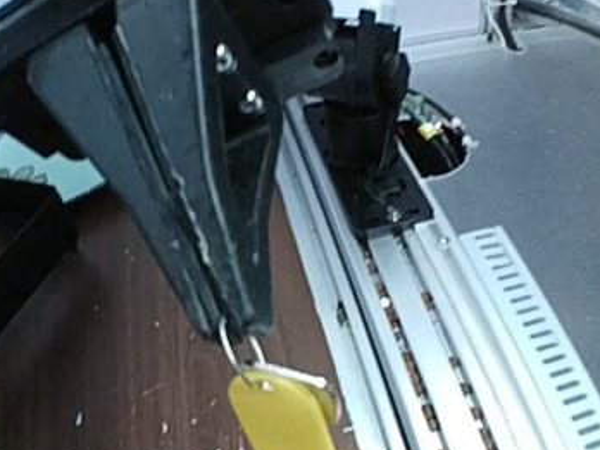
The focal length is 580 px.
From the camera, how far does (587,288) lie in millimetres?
403

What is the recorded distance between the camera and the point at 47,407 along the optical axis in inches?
14.80

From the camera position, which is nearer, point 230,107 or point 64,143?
point 230,107

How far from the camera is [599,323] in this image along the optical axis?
38.1cm

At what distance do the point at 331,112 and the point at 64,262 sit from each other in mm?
265

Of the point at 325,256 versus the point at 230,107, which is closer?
the point at 230,107

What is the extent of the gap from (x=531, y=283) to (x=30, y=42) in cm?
38.6

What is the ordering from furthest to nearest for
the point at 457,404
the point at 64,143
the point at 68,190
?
1. the point at 68,190
2. the point at 457,404
3. the point at 64,143

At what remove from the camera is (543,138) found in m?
0.533

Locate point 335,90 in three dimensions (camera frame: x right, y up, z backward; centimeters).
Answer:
(2.7, 10.1, -43.2)

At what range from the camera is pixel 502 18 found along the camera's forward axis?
0.674 meters

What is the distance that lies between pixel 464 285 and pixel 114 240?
0.298 meters

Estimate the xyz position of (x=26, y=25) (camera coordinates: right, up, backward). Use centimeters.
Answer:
(-6.8, 5.1, -12.9)

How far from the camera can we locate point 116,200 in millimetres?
534

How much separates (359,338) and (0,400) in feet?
0.887

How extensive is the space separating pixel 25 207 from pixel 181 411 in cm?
25.0

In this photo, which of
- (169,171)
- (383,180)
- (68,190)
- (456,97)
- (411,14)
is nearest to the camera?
(169,171)

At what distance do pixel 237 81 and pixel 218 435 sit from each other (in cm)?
27.7

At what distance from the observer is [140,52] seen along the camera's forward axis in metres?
0.118

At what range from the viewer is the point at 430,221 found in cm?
47.1

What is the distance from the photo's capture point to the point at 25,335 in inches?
16.77

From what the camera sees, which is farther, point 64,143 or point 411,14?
point 411,14

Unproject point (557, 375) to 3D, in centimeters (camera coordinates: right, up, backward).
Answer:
(17.5, -9.9, -35.7)
